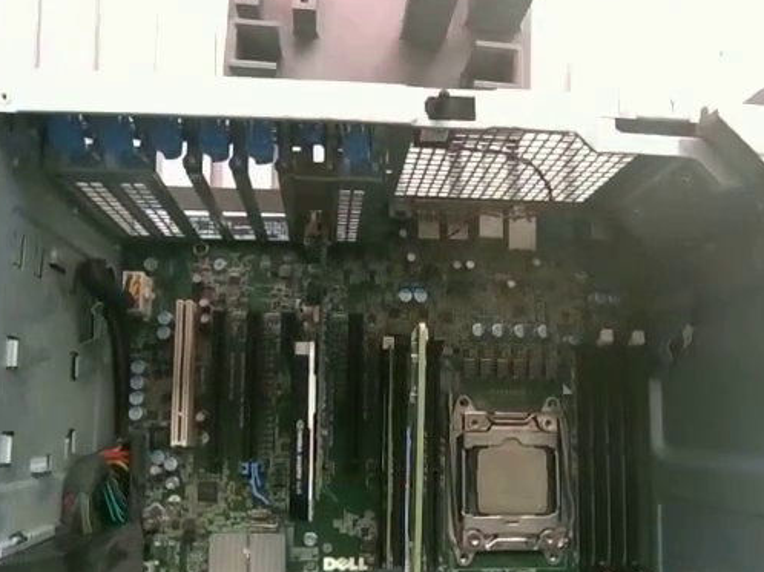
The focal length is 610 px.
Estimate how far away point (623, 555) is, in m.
0.372
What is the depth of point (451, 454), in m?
0.370
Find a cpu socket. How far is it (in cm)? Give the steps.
Pixel: (508, 456)
Edges: (508, 412), (510, 551)
Apparent size = √((510 − 508)² + (551 − 412)²) = 139 px
Real size ≈ 8.4 cm
Depth = focal length × real size / apparent size = 610 × 8.4 / 139 = 36.9 cm
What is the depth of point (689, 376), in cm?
34.9
